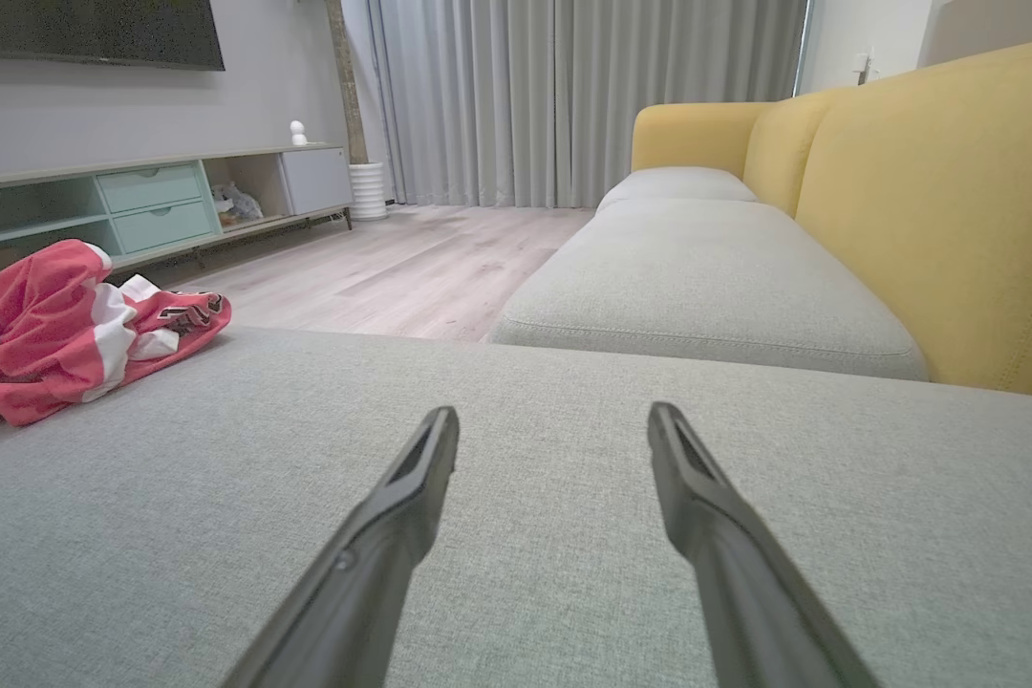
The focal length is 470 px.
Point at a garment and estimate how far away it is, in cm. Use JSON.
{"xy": [38, 326], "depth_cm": 35.1}
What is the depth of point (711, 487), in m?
0.08
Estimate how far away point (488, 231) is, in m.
2.86
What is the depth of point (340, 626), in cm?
6.0
